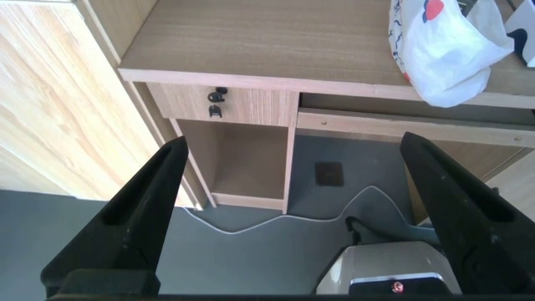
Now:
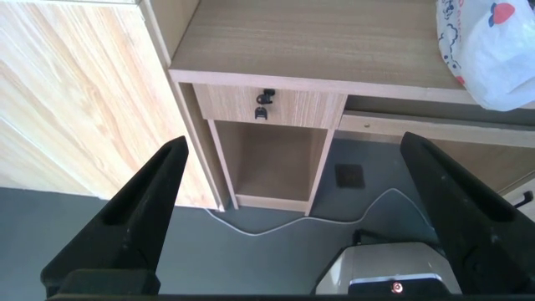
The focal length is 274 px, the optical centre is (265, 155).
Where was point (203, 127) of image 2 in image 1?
[167, 126]
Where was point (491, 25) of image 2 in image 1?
[424, 21]
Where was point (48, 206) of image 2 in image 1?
[26, 206]
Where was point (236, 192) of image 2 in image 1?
[211, 191]
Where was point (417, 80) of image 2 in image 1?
[365, 77]
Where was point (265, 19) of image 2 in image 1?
[221, 17]
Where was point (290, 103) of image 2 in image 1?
[244, 101]
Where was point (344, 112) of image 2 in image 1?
[299, 109]
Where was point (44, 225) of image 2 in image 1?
[22, 225]
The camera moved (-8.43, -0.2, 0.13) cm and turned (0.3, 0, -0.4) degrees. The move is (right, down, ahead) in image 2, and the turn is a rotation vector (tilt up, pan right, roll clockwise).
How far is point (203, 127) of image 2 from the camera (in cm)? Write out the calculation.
In image 1: (167, 126)
Lens distortion: small
Without the rotation = (167, 126) rotated by (-0.3, 0, 0.4) degrees = (167, 127)
Shift in x = 167 − 203 = -36 px
Pixels from centre = 167 − 265 = -98 px
Depth = (focal length × move right − pixels from centre × move ahead) ÷ shift = (274 × (-8.43) − (-98) × 0.13) ÷ (-36) = (-2309.82 − (-12.74)) ÷ (-36) = -2297.08 ÷ (-36) = 63.8 cm
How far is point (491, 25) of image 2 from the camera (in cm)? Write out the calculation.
In image 1: (424, 21)
Lens distortion: small
Without the rotation = (424, 21) rotated by (-0.3, 0, 0.4) degrees = (425, 24)
Shift in x = 425 − 491 = -66 px
Pixels from centre = 425 − 265 = 160 px
Depth = (focal length × move right − pixels from centre × move ahead) ÷ shift = (274 × (-8.43) − 160 × 0.13) ÷ (-66) = (-2309.82 − 20.8) ÷ (-66) = -2330.62 ÷ (-66) = 35.3 cm
